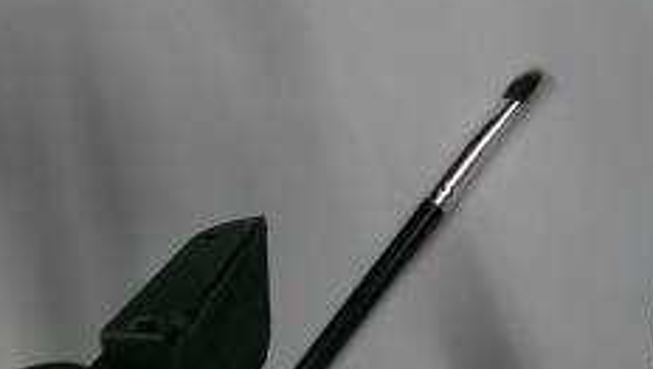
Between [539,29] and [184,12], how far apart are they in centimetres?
12.5

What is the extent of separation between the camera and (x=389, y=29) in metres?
0.21

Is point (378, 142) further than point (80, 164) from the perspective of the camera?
No

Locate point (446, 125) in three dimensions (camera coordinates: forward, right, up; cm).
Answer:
(19.1, 3.8, 1.9)

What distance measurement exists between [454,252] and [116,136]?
121mm

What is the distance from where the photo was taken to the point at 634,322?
158 millimetres

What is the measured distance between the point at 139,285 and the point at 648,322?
0.15 meters

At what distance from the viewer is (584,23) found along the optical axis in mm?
192

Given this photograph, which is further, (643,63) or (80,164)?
(80,164)

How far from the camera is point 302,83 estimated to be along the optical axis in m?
0.21

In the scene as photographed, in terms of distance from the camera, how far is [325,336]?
17.7 cm

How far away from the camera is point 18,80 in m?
0.24

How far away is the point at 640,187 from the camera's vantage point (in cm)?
17.0

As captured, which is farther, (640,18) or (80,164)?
(80,164)

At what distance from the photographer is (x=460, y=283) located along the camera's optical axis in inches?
6.82

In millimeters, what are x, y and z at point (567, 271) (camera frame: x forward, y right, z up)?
(167, 69, -25)

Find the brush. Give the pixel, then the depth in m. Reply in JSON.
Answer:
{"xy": [401, 254], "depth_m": 0.179}

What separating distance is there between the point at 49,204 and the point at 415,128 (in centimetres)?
12.4
